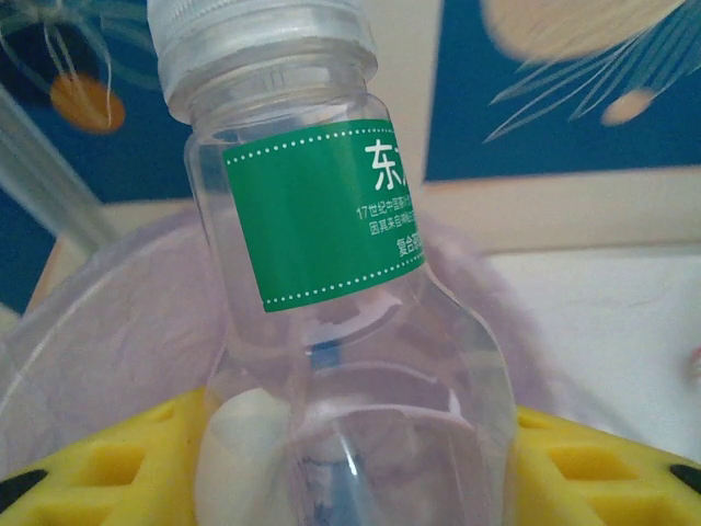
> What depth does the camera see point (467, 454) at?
0.069 m
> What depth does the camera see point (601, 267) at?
0.560 m
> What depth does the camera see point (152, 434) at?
0.071 m
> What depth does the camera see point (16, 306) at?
0.412 m
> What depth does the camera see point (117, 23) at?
0.325 m
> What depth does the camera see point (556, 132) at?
0.430 m
